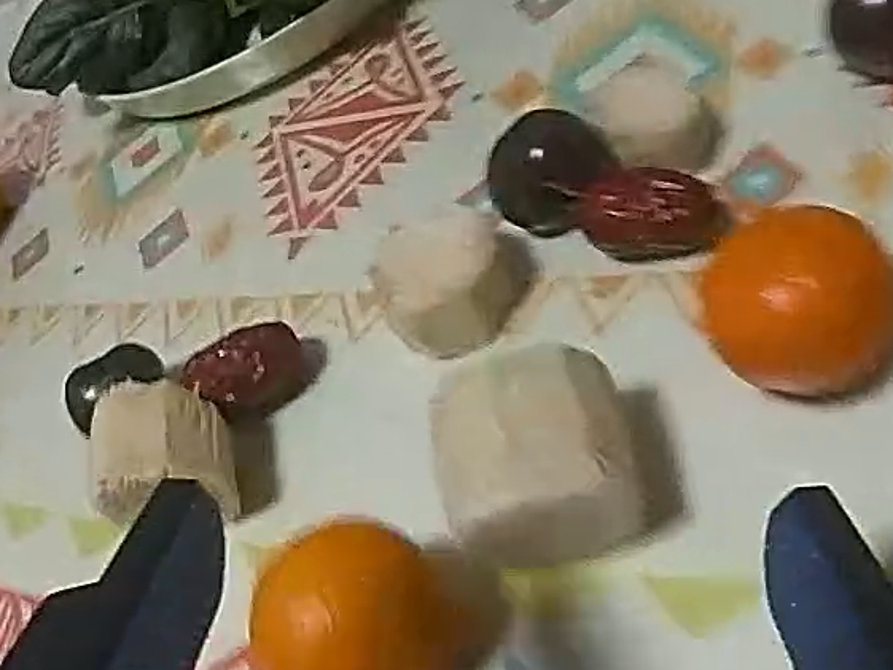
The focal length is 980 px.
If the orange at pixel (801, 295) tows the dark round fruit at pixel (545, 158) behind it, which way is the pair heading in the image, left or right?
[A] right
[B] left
A

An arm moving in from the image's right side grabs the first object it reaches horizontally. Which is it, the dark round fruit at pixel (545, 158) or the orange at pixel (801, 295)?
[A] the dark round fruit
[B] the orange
B

